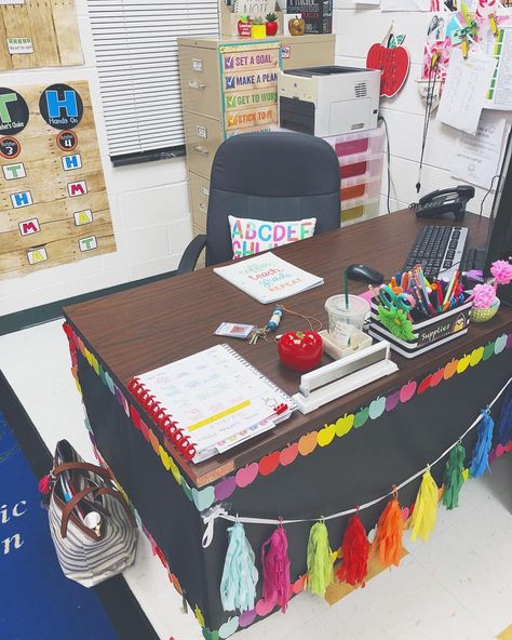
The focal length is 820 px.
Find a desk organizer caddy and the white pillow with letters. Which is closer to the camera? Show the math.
Desk organizer caddy: at (425, 331), depth ≈ 206.9 cm
White pillow with letters: at (266, 234), depth ≈ 284.5 cm
Depths: 206.9 < 284.5
Answer: desk organizer caddy
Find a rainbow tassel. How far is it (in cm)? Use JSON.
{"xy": [239, 572], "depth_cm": 199.9}
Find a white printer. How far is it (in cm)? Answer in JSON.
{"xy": [328, 100], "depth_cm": 338.1}
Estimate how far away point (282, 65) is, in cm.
366.4
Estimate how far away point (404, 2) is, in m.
3.29
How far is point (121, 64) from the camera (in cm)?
369.2
